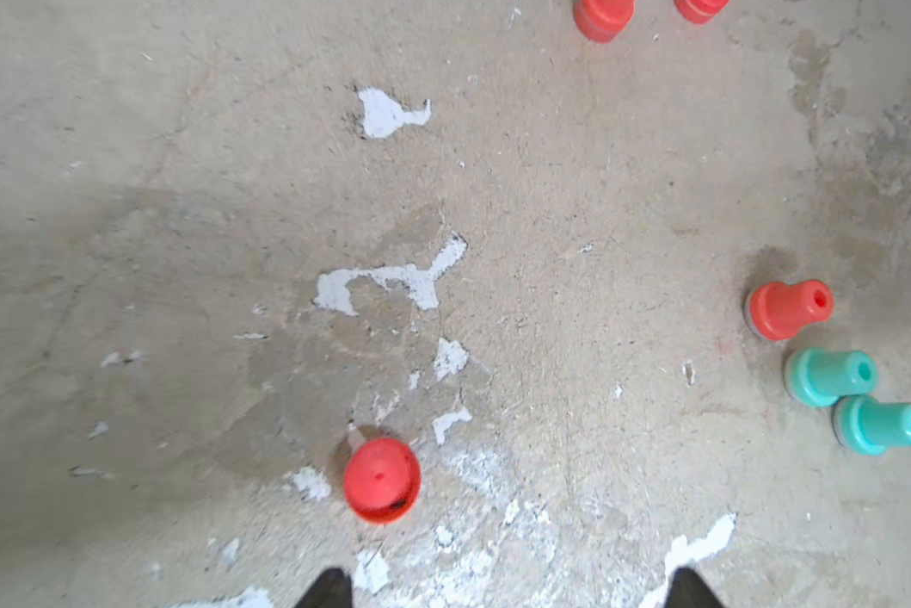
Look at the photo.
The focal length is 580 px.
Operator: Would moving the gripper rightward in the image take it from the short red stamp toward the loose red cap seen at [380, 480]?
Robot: no
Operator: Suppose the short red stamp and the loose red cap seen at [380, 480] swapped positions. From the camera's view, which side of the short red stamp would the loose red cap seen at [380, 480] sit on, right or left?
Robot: right
